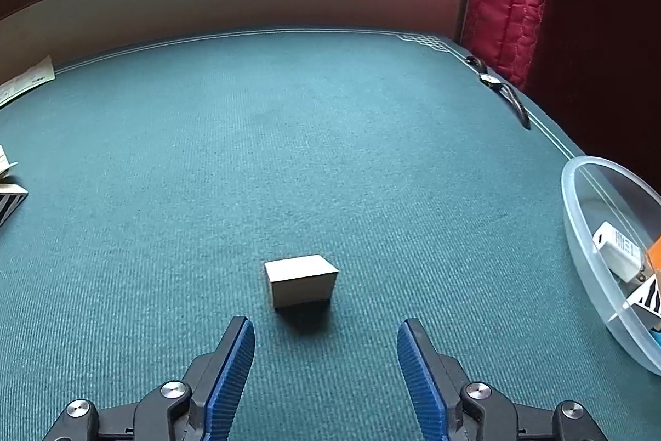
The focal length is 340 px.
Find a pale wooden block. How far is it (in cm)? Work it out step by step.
Location: (302, 282)
Edges: (269, 286), (337, 274)
Apparent size = sqrt((337 - 269)^2 + (286 - 274)^2) = 69 px
Real size ≈ 3.1 cm
Distance = focal length * real size / apparent size = 340 * 3.1 / 69 = 15.3 cm
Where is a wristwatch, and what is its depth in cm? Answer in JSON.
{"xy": [501, 89], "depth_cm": 36.0}
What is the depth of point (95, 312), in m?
0.147
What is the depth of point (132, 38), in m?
0.409
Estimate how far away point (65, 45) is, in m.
0.367
